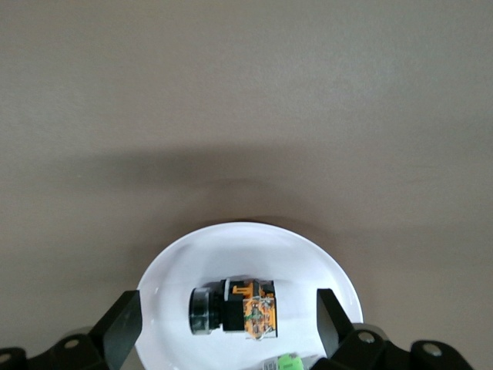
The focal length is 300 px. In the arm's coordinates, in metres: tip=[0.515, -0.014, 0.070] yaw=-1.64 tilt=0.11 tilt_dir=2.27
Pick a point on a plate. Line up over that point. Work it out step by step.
Plate: pixel (214, 253)
Spot straight below the gripper: (240, 243)
Error right in the image ~ -0.021 m
Error up in the image ~ -0.010 m
Image right, in the arm's axes = (cos(yaw), sin(yaw)) = (cos(-1.64), sin(-1.64)) = (-0.069, -0.998)
Image up, in the arm's axes = (-sin(yaw), cos(yaw)) = (0.998, -0.069)
Move = error right * image right + error up * image up = -0.021 * (-0.069, -0.998) + (-0.010) * (0.998, -0.069) = (-0.009, 0.022) m
Goal = tip + move = (0.515, -0.014) + (-0.009, 0.022) = (0.506, 0.008) m
Length of the move = sqrt((-0.009)**2 + 0.022**2) = 0.024 m
Lined up before moving (within 0.02 m)? 0.024 >= 0.02, so no
